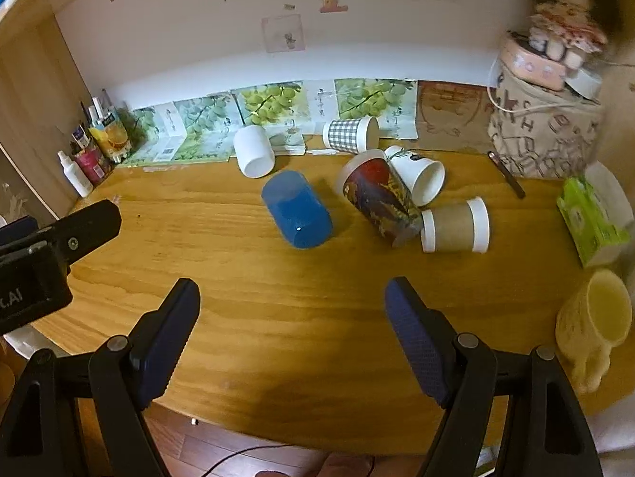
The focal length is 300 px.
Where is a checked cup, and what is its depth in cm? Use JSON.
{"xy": [348, 133], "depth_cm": 46.6}
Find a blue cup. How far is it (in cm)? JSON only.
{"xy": [297, 216], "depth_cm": 37.2}
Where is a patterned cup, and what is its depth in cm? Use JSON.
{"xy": [377, 197], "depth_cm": 35.1}
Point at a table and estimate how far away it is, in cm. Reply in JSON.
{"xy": [289, 343], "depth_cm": 30.9}
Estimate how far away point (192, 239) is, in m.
0.440
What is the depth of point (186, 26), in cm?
46.2
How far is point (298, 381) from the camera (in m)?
0.276
